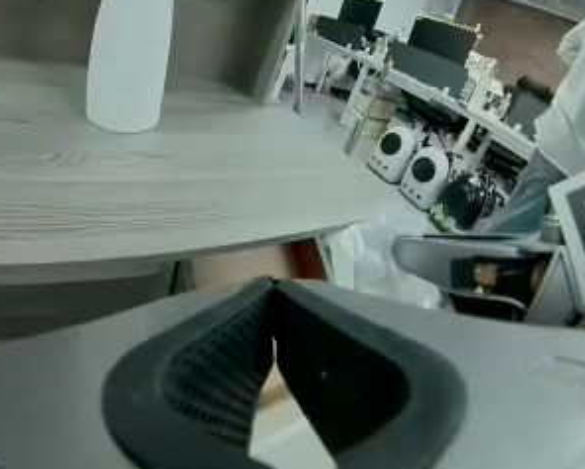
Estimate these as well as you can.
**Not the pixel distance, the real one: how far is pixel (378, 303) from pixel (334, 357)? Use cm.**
2.2

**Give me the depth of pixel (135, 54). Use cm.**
24.9

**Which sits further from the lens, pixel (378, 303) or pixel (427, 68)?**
pixel (427, 68)

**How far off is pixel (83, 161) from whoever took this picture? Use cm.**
24.6

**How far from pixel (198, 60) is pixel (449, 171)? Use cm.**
193.3

